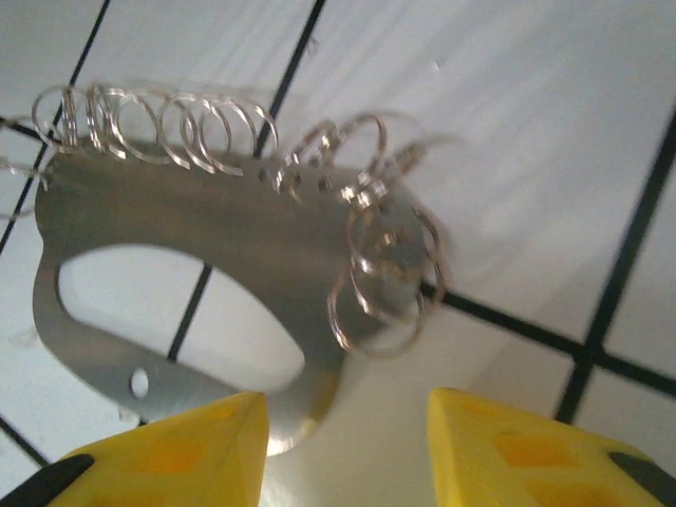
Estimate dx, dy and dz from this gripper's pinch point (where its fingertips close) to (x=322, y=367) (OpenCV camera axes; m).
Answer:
(-0.006, -0.006, 0.014)

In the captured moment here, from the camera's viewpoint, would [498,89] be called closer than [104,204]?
Yes

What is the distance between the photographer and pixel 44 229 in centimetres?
15.7

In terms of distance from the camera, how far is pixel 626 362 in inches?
3.30

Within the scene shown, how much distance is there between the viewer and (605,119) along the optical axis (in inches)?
3.67

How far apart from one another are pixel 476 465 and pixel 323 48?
116 millimetres

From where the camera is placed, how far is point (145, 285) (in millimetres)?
134

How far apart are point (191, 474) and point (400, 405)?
0.053 m

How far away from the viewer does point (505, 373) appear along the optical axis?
0.091 metres

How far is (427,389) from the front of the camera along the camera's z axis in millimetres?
97

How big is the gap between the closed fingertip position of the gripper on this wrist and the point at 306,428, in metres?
0.018

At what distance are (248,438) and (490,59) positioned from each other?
105 mm

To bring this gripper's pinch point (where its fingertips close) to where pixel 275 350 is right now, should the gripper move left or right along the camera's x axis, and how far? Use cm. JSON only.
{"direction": "left", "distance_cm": 1.9}

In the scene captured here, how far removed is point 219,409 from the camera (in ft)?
0.268

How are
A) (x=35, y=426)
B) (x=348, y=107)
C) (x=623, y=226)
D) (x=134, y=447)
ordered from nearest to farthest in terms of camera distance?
(x=134, y=447) < (x=623, y=226) < (x=348, y=107) < (x=35, y=426)

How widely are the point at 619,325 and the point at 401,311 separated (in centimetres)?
4.6

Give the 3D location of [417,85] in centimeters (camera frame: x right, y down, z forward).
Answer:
(2.2, -4.6, 11.2)

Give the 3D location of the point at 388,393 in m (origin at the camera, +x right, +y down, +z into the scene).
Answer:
(0.012, 0.032, 0.100)

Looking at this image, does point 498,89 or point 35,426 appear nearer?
point 498,89

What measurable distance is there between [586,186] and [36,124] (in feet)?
0.653

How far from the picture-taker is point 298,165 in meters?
0.121

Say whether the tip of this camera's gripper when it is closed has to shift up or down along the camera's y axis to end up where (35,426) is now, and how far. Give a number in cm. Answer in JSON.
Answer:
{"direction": "down", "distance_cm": 2.3}

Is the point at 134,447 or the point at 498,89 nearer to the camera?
the point at 134,447

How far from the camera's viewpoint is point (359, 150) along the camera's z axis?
0.114 metres

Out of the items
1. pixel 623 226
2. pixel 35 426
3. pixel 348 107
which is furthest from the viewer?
pixel 35 426

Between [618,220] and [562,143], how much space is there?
21mm

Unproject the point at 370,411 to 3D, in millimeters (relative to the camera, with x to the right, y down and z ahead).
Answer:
(8, 37, 100)
